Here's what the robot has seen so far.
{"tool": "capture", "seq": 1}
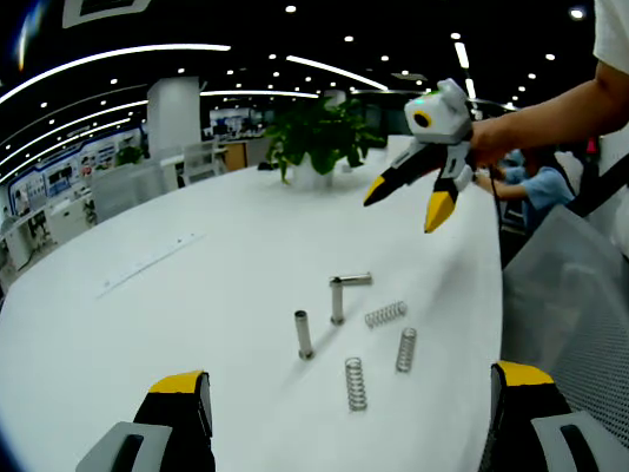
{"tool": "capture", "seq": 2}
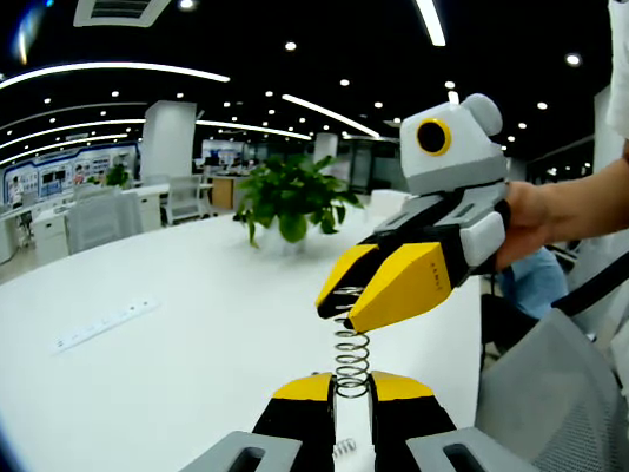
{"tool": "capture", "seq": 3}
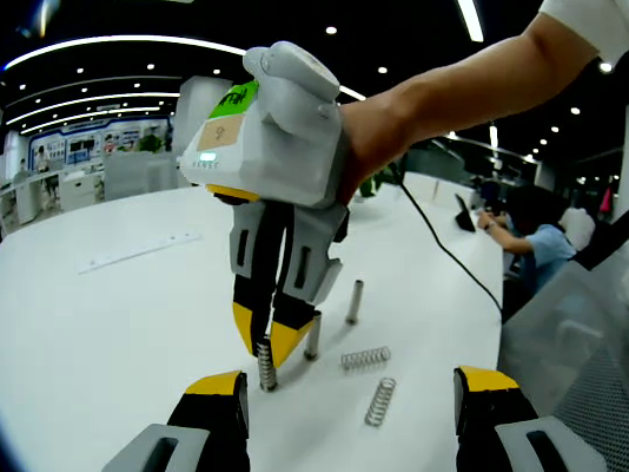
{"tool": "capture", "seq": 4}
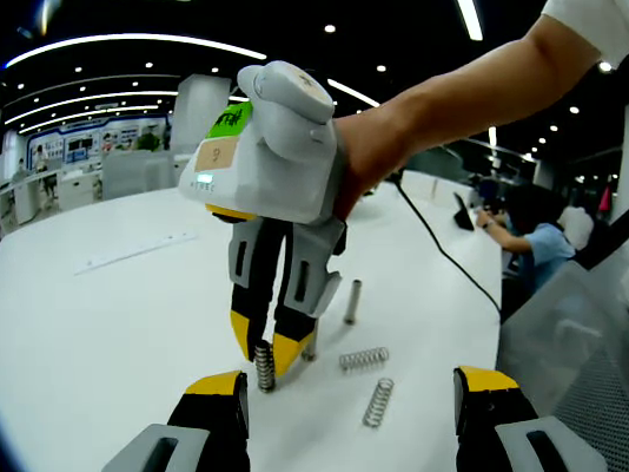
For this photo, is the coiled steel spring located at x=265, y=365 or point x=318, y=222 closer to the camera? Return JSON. {"result": "point x=318, y=222"}
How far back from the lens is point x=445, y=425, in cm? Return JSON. {"result_cm": 15.6}
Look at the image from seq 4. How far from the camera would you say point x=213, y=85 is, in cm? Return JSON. {"result_cm": 461.4}
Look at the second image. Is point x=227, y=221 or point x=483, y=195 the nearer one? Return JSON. {"result": "point x=483, y=195"}
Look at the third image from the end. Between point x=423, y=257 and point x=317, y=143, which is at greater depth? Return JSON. {"result": "point x=317, y=143"}
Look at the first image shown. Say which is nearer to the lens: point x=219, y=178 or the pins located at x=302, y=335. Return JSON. {"result": "pins located at x=302, y=335"}
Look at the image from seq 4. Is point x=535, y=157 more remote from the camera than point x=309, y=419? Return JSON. {"result": true}
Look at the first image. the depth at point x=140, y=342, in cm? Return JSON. {"result_cm": 24.6}
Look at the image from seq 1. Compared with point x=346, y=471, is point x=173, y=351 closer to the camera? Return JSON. {"result": false}
